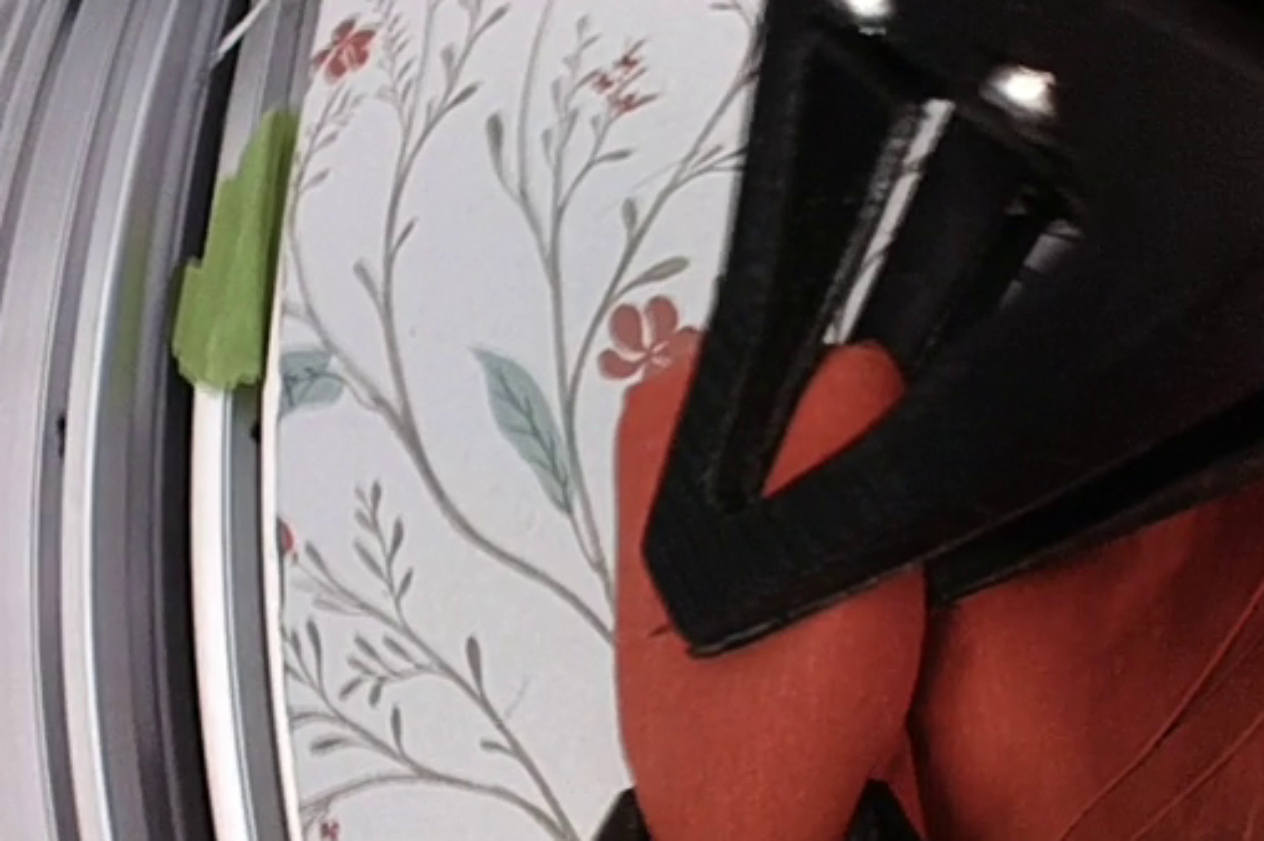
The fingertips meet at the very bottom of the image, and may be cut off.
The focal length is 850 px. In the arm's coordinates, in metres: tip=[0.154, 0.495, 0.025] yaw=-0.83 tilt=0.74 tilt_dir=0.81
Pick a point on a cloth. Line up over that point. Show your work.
Cloth: at (1205, 752)
Going straight down, the gripper lands at: (761, 794)
Gap right in the image ≈ 0.064 m
Gap up in the image ≈ 0.001 m
Image right, in the arm's axes = (cos(yaw), sin(yaw)) = (cos(-0.83), sin(-0.83)) = (0.675, -0.738)
Image up, in the arm's axes = (-sin(yaw), cos(yaw)) = (0.738, 0.675)
Move = gap right · image right + gap up · image up = 0.064 · (0.675, -0.738) + 0.001 · (0.738, 0.675) = (0.044, -0.047) m
Target = tip + move = (0.154, 0.495) + (0.044, -0.047) = (0.198, 0.448) m
Distance to move = √(0.044² + (-0.047)²) = 0.064 m
Lined up before the move (within 0.02 m)? 0.064 ≥ 0.02, so no
